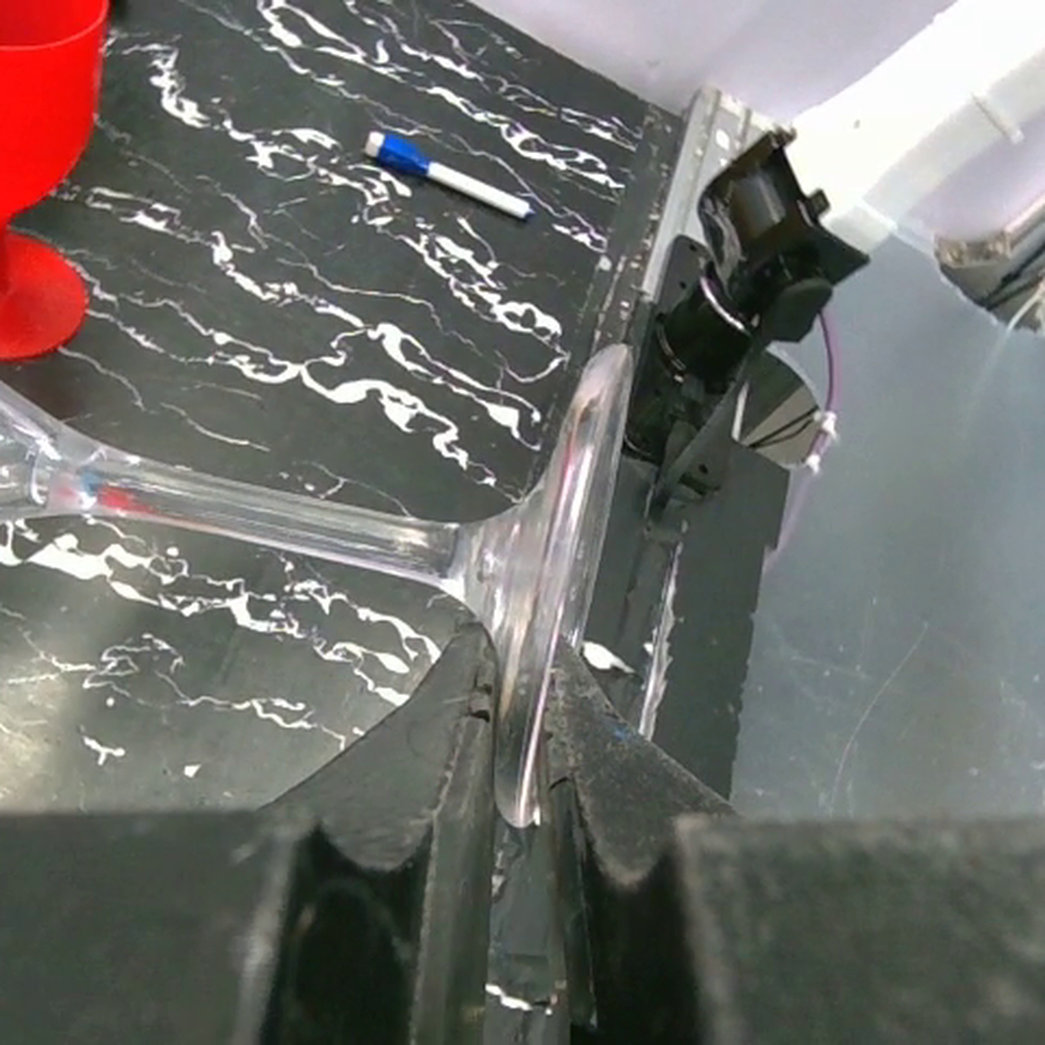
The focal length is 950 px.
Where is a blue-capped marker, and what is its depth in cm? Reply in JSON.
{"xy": [395, 153], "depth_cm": 57.7}
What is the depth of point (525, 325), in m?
0.568
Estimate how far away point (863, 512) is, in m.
0.614
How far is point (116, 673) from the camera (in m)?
0.386
